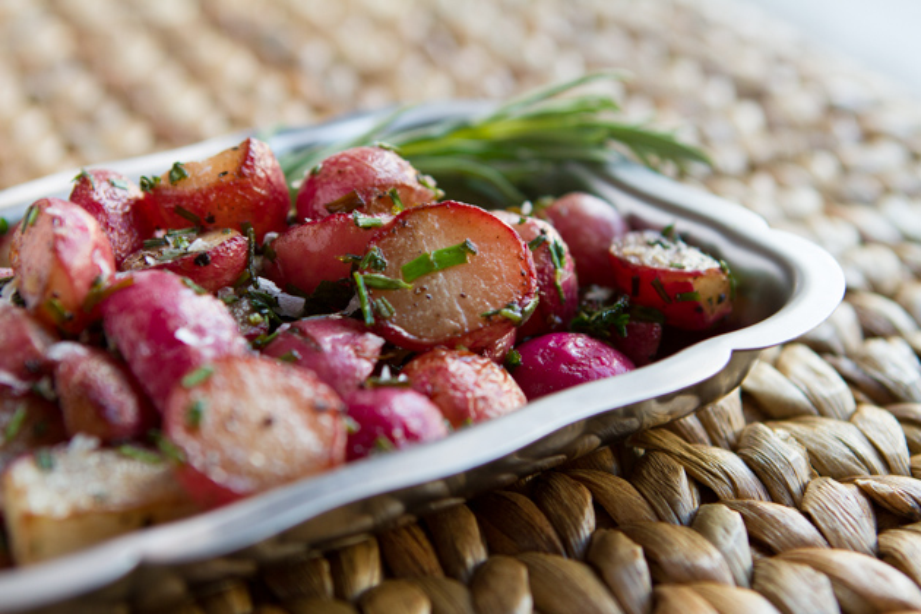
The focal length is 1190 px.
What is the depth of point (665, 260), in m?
0.226
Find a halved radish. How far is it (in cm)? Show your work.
Pixel: (446, 278)
Edges: (357, 282), (535, 274)
Apparent size = sqrt((535 - 357)^2 + (282 - 274)^2) = 178 px
Physical size ≈ 3.0 cm
Depth = focal length * physical size / apparent size = 1190 * 3.0 / 178 = 20.1 cm
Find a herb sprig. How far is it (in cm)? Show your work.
Pixel: (518, 142)
Edges: (284, 157), (696, 148)
Apparent size = sqrt((696 - 284)^2 + (157 - 148)^2) = 412 px
Physical size ≈ 9.9 cm
Depth = focal length * physical size / apparent size = 1190 * 9.9 / 412 = 28.6 cm
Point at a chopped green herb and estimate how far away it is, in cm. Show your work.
Pixel: (437, 260)
Edges: (402, 274), (475, 246)
Apparent size = sqrt((475 - 402)^2 + (274 - 246)^2) = 78 px
Physical size ≈ 1.3 cm
Depth = focal length * physical size / apparent size = 1190 * 1.3 / 78 = 19.8 cm
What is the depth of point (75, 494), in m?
0.160
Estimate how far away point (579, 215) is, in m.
0.243
